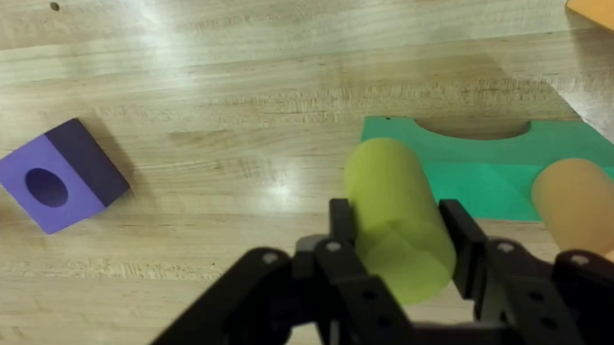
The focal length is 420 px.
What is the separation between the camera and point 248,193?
35.9 centimetres

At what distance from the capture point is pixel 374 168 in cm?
17.3

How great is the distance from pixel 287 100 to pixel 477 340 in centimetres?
24.9

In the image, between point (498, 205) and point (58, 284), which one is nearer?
point (498, 205)

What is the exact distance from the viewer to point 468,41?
0.271 meters

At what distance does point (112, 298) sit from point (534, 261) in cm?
45.0

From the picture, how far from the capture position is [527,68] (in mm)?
271

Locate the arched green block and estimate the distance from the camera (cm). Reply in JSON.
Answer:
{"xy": [479, 192], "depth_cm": 23.6}

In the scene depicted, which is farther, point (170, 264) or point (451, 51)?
point (170, 264)

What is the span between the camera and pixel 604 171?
214mm

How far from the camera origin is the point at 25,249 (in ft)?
1.467

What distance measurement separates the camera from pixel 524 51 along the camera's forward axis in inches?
10.52

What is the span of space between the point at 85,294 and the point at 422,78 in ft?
1.370

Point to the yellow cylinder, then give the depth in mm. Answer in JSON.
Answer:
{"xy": [386, 176], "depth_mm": 165}

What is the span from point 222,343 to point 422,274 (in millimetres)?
79

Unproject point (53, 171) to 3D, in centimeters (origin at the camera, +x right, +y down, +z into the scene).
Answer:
(-20.3, -0.1, 34.1)

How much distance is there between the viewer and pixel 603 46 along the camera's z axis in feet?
0.842

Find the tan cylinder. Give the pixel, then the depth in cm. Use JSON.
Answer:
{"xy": [584, 207], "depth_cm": 18.1}

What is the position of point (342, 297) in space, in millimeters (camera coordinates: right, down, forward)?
(8, 29, 94)

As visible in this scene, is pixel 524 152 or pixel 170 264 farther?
pixel 170 264
